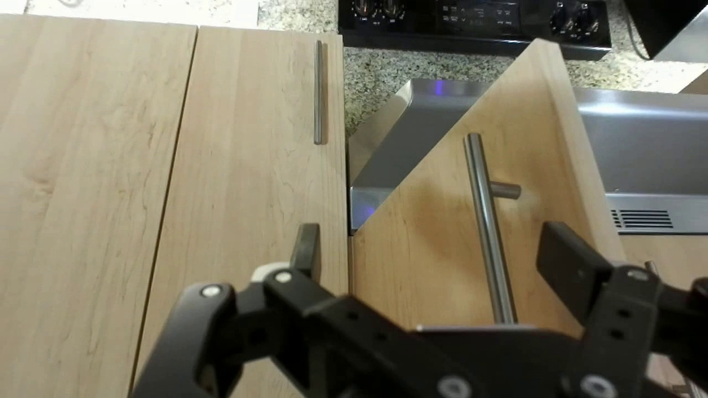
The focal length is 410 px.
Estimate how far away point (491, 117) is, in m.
0.305
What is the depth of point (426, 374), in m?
0.072
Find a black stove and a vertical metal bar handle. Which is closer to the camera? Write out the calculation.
Black stove: pixel (473, 26), depth ≈ 109.5 cm
Vertical metal bar handle: pixel (318, 43), depth ≈ 71.8 cm
Compare the depths: 71.8 < 109.5
Answer: vertical metal bar handle
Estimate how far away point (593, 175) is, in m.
0.227
